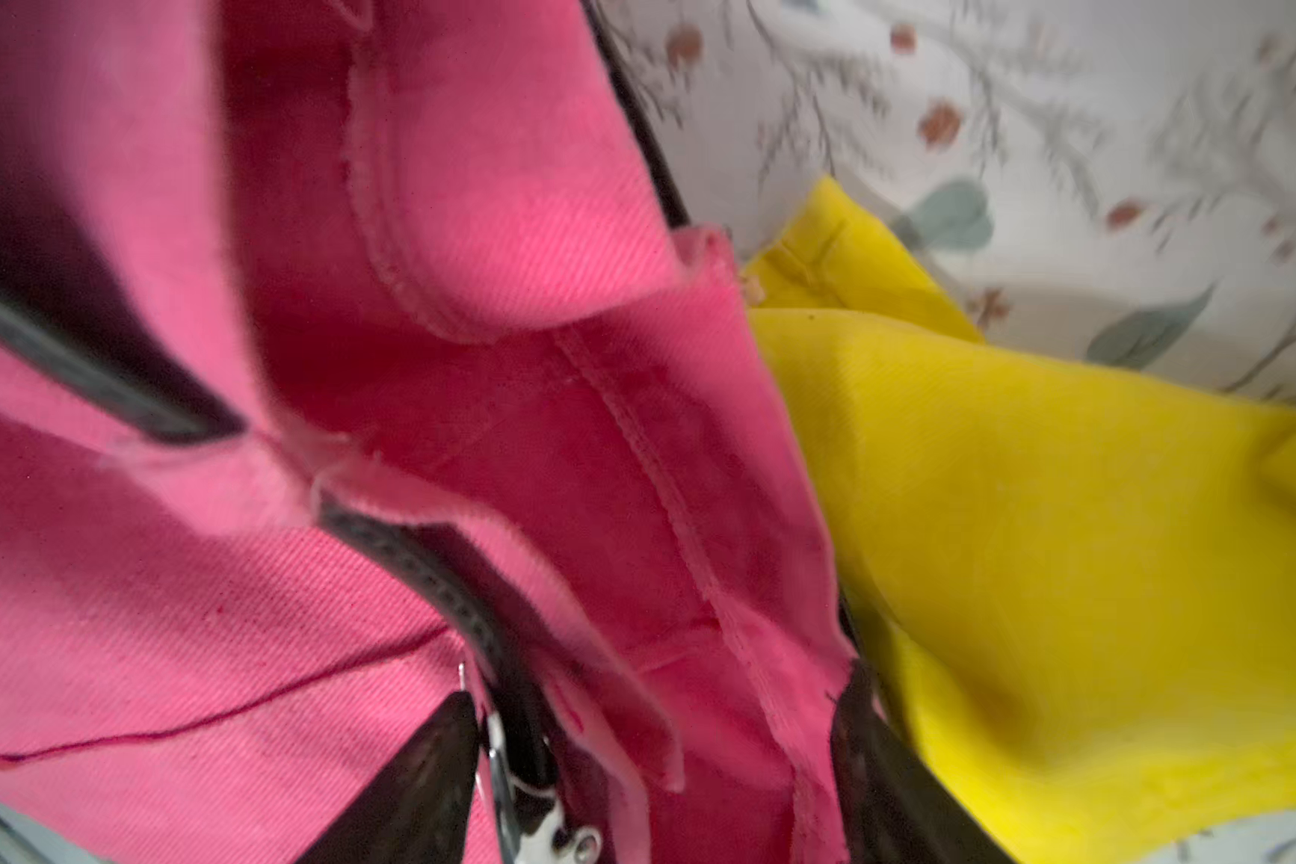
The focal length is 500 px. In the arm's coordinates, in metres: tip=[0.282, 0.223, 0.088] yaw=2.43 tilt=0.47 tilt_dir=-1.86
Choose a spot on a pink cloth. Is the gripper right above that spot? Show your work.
Pink cloth: pixel (141, 708)
Going straight down, the gripper lands at: (705, 594)
Offset right in the picture ≈ -0.098 m
Offset up in the picture ≈ 0.002 m
Picture right, in the arm's axes = (cos(yaw), sin(yaw)) = (cos(2.43), sin(2.43)) = (-0.757, 0.653)
Picture up, in the arm's axes = (-sin(yaw), cos(yaw)) = (-0.653, -0.757)
Move = offset right * picture right + offset up * picture up = -0.098 * (-0.757, 0.653) + 0.002 * (-0.653, -0.757) = (0.073, -0.066) m
New position = tip + move = (0.282, 0.223) + (0.073, -0.066) = (0.355, 0.157) m
Length of the move = sqrt(0.073^2 + (-0.066)^2) = 0.098 m
Lined up (within 0.02 m)? 0.098 >= 0.02, so no
